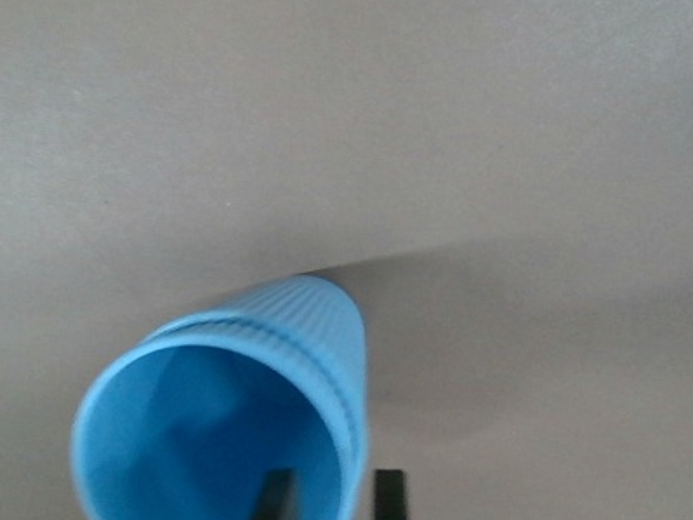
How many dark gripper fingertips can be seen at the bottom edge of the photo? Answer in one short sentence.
There are two dark fingertips at the bottom edge.

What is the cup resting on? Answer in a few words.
A plain greyish surface

Are the camera and the point at (494, 200) separated by more than 500 millimeters?
nope

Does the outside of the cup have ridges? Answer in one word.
Yes

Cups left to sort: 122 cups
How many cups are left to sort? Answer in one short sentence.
There are 122 cups left to sort.

How much distance separates the camera from the cup at (228, 425)? Reply in plain English.
The cup at (228, 425) has a depth from the camera of 275 millimeters.

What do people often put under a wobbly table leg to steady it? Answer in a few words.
A folded piece of paper

